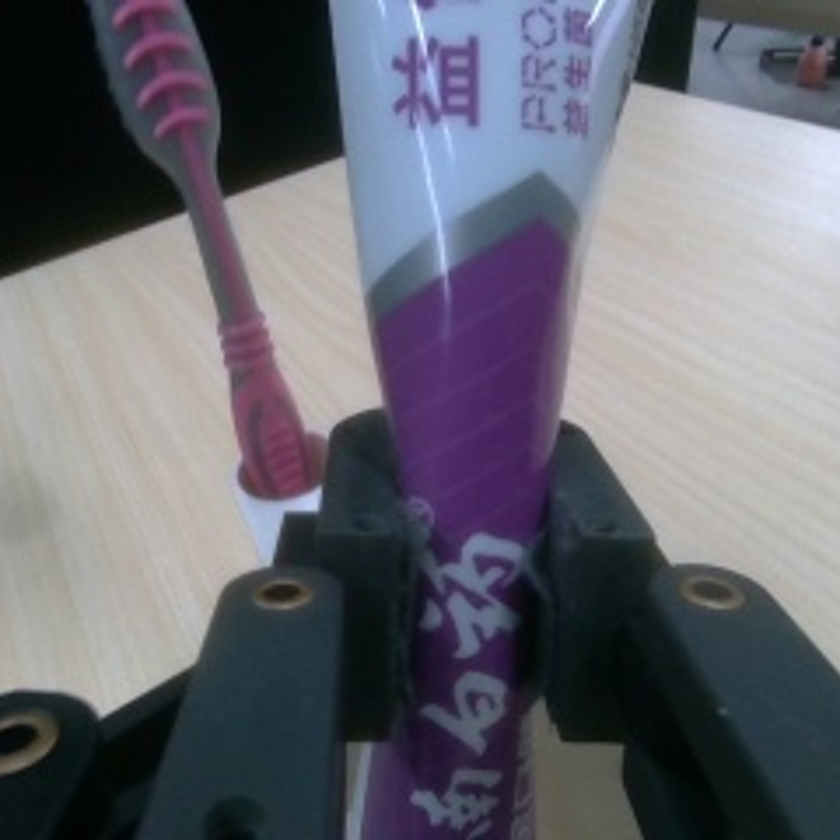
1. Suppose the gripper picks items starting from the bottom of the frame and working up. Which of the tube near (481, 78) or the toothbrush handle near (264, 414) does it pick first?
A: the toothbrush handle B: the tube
A
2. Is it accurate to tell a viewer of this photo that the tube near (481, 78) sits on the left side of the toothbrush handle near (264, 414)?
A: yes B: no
B
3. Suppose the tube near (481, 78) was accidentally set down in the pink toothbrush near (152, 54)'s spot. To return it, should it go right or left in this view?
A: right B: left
A
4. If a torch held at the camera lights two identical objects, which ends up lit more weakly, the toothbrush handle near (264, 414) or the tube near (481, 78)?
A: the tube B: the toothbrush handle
B
